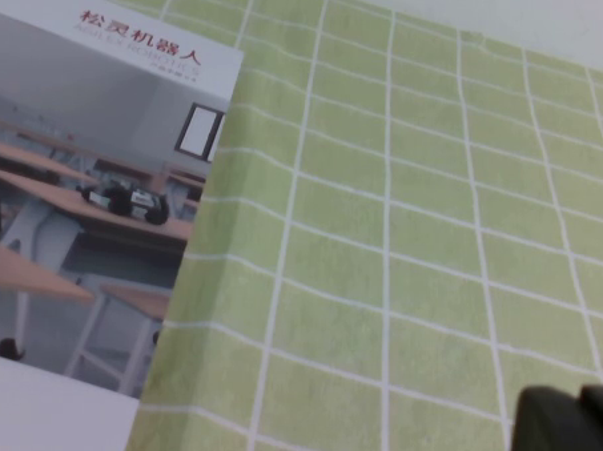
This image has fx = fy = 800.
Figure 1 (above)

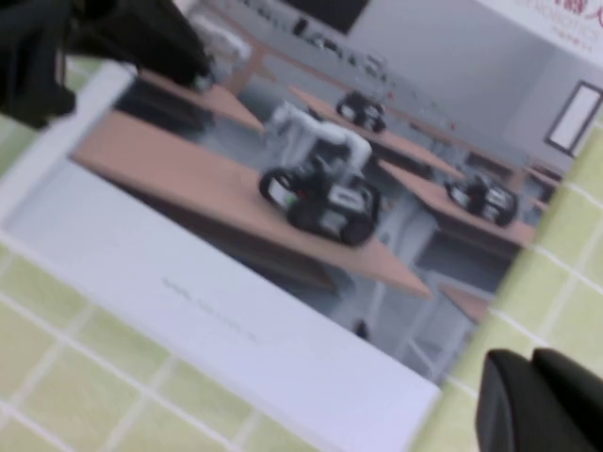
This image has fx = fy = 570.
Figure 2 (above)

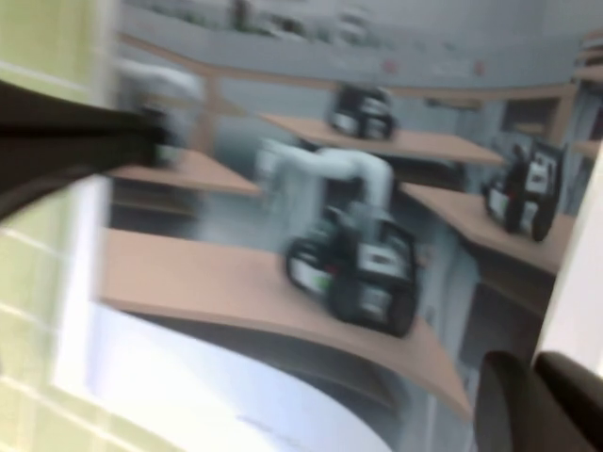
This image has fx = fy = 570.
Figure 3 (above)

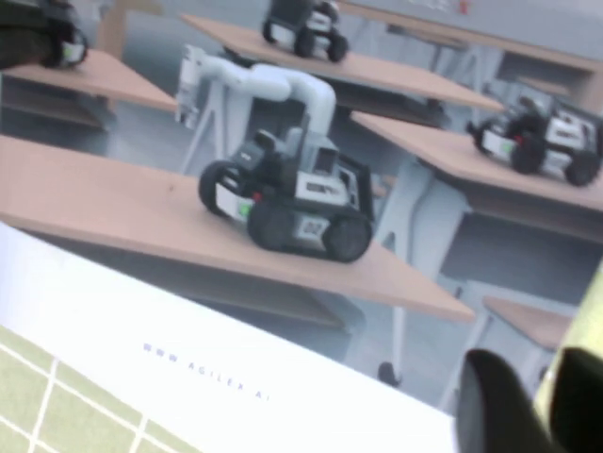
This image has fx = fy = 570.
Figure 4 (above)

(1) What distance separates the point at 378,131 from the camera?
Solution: 18.7 centimeters.
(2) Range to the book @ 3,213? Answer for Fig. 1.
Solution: 30.2 centimeters.
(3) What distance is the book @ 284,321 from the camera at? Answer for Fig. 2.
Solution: 26.8 centimeters.
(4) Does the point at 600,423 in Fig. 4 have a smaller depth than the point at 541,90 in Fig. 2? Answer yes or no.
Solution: Yes.
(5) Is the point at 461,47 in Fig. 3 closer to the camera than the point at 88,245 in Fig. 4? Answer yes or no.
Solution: Yes.
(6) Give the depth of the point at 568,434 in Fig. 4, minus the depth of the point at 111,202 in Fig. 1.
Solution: -22.0 centimeters.
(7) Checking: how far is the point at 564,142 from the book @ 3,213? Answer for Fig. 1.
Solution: 36.2 centimeters.
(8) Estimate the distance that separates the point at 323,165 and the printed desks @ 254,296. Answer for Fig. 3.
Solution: 5.9 centimeters.
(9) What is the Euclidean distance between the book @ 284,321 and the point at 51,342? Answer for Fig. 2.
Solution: 10.6 centimeters.
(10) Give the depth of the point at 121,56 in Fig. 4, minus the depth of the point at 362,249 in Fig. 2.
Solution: -7.8 centimeters.
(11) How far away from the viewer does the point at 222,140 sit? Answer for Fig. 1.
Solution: 41.0 centimeters.
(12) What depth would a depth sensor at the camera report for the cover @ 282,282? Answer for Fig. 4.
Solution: 21.0 centimeters.
